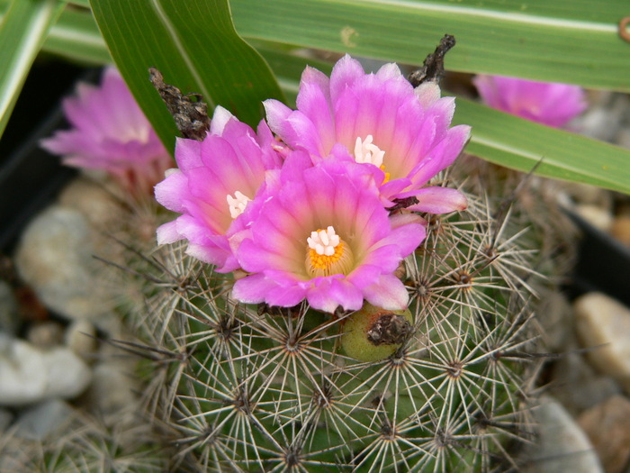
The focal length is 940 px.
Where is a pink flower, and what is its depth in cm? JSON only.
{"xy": [378, 129], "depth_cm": 14.7}
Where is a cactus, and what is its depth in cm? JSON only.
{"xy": [327, 336], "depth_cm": 14.8}
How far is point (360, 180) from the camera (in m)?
0.14
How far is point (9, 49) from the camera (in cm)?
17.6
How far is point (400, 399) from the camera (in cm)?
15.2
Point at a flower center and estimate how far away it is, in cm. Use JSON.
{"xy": [328, 254], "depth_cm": 14.1}
